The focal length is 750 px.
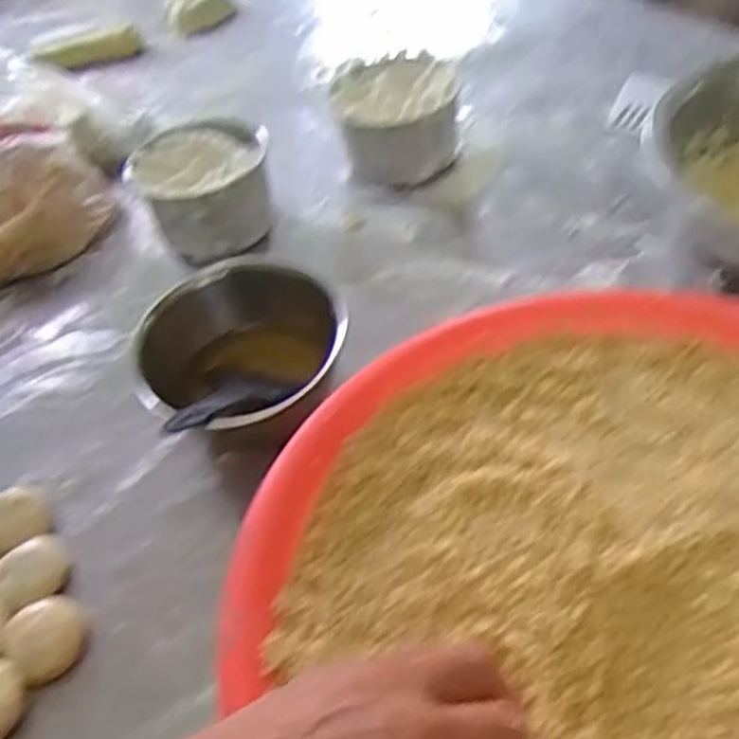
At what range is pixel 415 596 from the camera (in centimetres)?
42.4

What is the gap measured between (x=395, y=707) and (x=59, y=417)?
0.517 m

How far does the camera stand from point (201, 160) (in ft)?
2.593

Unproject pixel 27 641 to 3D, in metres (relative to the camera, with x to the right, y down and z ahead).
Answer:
(-0.247, 0.197, 0.543)

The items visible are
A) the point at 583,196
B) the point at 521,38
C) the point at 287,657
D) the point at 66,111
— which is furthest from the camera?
the point at 521,38

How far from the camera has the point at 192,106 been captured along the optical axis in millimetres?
1034

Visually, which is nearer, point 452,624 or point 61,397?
point 452,624

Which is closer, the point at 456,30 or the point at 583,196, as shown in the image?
the point at 583,196

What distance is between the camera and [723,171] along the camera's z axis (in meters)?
0.771

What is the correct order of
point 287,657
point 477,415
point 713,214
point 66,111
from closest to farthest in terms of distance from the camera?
point 287,657 → point 477,415 → point 713,214 → point 66,111

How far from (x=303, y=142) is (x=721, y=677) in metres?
0.746

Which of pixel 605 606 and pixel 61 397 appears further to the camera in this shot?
pixel 61 397

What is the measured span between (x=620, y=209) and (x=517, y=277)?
0.485 ft

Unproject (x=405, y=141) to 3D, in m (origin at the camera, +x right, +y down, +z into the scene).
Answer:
(0.039, -0.246, 0.809)

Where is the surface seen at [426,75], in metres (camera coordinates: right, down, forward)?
(0.065, -0.333, 0.848)

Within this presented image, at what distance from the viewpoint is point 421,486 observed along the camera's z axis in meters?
0.460

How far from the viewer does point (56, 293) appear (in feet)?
2.623

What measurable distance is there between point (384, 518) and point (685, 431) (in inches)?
7.56

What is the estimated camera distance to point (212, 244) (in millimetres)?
781

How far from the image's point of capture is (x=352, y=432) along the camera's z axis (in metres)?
0.484

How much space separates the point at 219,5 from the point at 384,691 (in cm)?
109.2

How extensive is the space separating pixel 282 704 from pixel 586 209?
2.069ft

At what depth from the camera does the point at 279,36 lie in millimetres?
1125
